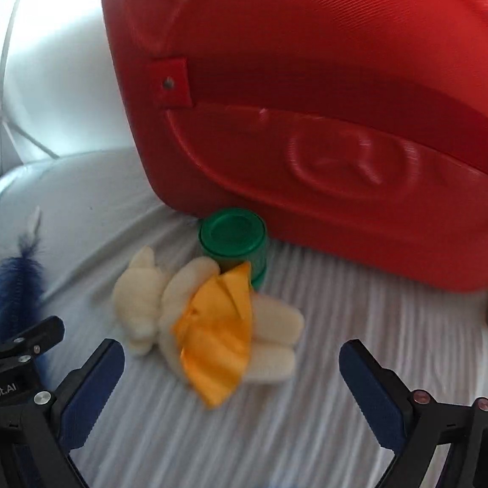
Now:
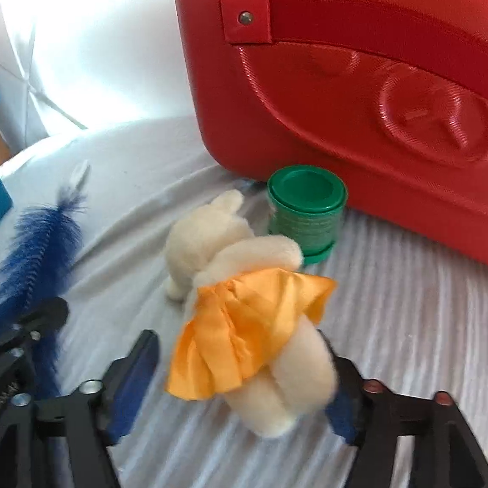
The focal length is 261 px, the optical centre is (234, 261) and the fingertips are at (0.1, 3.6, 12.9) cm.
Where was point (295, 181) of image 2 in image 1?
[220, 227]
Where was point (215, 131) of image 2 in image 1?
[158, 177]
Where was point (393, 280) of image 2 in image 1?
[322, 302]
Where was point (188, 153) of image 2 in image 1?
[143, 188]
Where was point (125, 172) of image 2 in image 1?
[91, 207]
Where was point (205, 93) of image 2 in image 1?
[145, 146]
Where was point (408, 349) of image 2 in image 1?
[332, 363]
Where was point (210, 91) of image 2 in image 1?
[148, 145]
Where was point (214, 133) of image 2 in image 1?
[157, 179]
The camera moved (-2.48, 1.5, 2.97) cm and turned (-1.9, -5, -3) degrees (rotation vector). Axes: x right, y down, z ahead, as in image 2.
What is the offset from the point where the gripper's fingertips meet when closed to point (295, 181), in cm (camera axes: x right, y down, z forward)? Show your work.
Same point in image 1: (220, 227)
Lens distortion: small
Corrected for the turn = (220, 227) rotated by (1.9, 5, 3) degrees = (245, 218)
Shift in x = 245 - 295 = -50 px
Pixels from centre = 245 - 234 = 11 px
Depth = (focal length × move right - pixels from centre × move ahead) / shift = (261 × (-2.48) - 11 × 2.97) / (-50) = (-647.28 - 32.67) / (-50) = -679.95 / (-50) = 13.6 cm
Right of the camera ≈ 3.3 cm
Down from the camera ≈ -4.4 cm
From the fingertips = (right, down, depth) - fingertips = (3.3, -4.4, 13.6) - (0.1, 3.6, 12.9) = (3.2, -8.0, 0.7) cm
Would closing now pinch that exact spot? no
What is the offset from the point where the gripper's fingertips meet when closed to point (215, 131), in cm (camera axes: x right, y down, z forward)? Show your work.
Same point in image 1: (158, 177)
Lens distortion: too large to triangulate
Depth by eye ≈ 15.5 cm
Right of the camera ≈ -1.2 cm
Down from the camera ≈ -8.5 cm
From the fingertips = (right, down, depth) - fingertips = (-1.2, -8.5, 15.5) - (0.1, 3.6, 12.9) = (-1.3, -12.1, 2.6) cm
Would closing now pinch that exact spot? no
